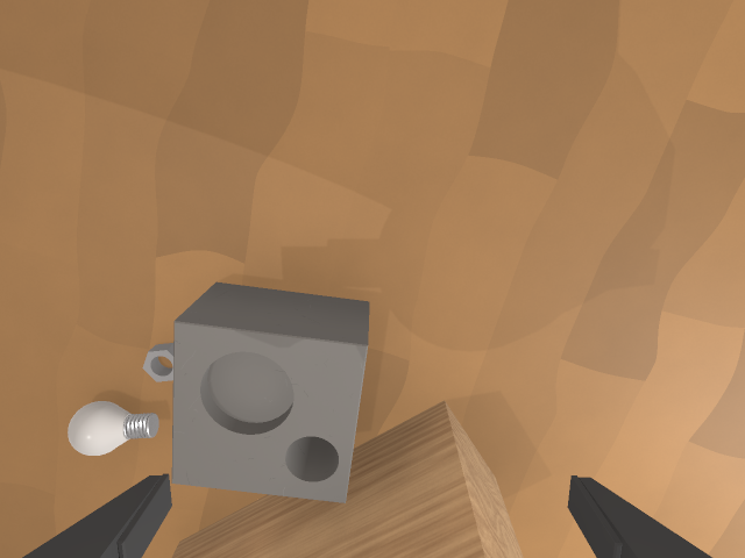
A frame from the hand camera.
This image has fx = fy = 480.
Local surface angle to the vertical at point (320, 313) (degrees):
0
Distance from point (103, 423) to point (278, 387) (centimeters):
9.6
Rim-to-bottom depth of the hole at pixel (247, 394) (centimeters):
0.8
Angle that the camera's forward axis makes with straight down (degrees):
17
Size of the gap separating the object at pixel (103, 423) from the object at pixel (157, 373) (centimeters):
1.6
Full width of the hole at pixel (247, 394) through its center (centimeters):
3.6
